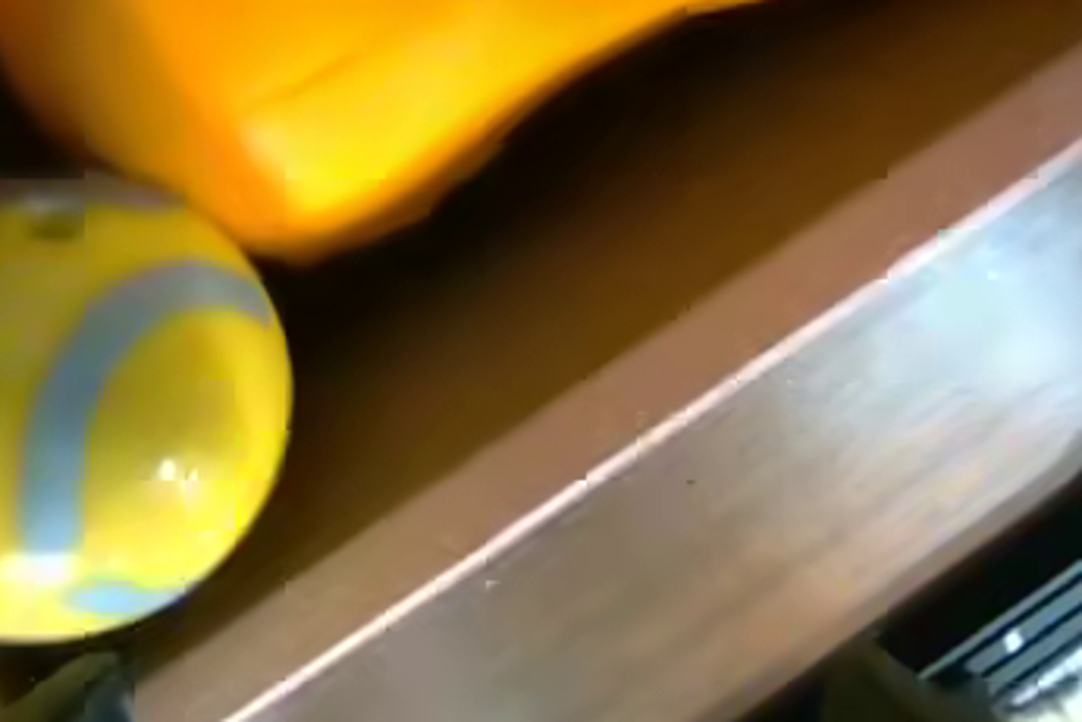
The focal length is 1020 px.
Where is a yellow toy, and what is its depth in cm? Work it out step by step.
Location: (36, 378)
Opposite edges: (28, 184), (38, 640)
Size in pixels = √((38 - 28)² + (640 - 184)²) = 456 px
Real size ≈ 4.8 cm
Depth = focal length · real size / size in pixels = 1020 · 4.8 / 456 = 10.7 cm
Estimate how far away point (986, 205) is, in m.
0.120
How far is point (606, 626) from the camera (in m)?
0.305
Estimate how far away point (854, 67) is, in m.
0.147
